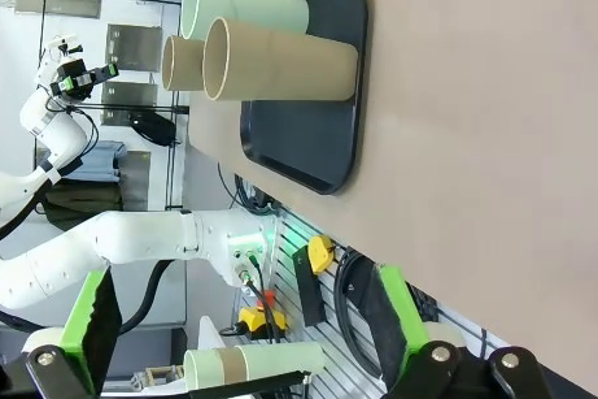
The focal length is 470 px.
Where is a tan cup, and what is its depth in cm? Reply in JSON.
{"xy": [252, 63], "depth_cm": 44.0}
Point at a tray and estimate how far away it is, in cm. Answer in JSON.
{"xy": [304, 141], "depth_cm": 61.3}
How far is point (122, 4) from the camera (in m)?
3.990
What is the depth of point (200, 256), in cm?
103.6
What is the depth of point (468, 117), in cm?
35.1
